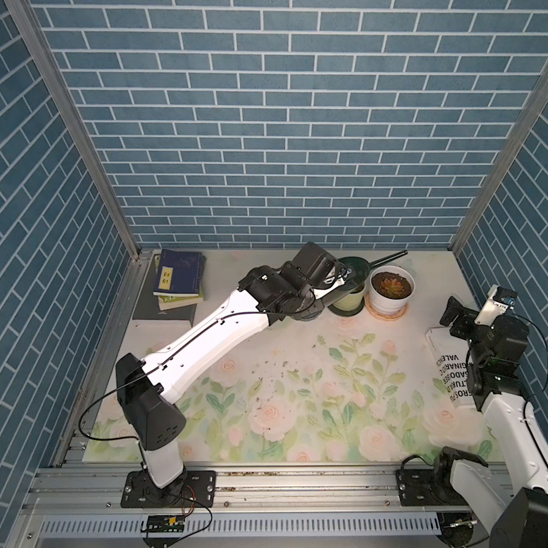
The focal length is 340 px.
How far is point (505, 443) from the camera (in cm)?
51.1
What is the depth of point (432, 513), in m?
0.726
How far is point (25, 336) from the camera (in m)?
0.733
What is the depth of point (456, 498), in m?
0.692
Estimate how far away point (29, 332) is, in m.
0.749
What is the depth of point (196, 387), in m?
0.909
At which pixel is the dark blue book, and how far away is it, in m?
(172, 262), 1.087 m
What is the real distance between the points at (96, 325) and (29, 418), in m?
0.326
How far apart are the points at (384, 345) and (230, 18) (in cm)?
91.0
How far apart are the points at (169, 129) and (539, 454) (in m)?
1.039
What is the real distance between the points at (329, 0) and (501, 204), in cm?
74.5
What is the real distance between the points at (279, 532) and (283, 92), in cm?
101.6
